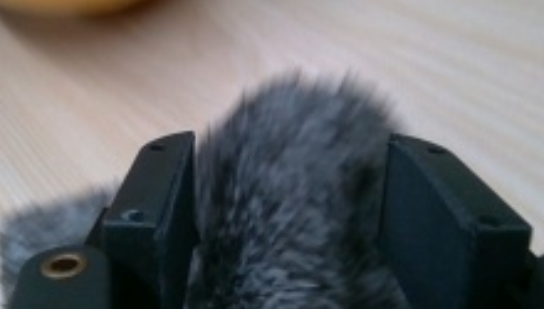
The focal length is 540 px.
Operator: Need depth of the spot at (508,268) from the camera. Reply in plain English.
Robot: The range from the camera to the spot at (508,268) is 7.1 cm.
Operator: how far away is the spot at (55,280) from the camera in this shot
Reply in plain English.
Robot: The distance between the camera and the spot at (55,280) comes out to 6.4 cm.
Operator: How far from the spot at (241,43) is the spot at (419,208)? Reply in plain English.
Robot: The vector from the spot at (419,208) to the spot at (241,43) has a length of 16.5 cm.
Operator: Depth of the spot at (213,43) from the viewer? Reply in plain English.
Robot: In camera coordinates, the spot at (213,43) has a depth of 23.7 cm.
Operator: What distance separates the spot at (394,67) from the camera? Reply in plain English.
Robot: The range from the camera to the spot at (394,67) is 21.8 cm.
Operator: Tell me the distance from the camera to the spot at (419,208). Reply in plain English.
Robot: The spot at (419,208) lies at roughly 8.5 cm from the camera.
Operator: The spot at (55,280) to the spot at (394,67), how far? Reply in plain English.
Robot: The Euclidean distance from the spot at (55,280) to the spot at (394,67) measures 17.9 cm.
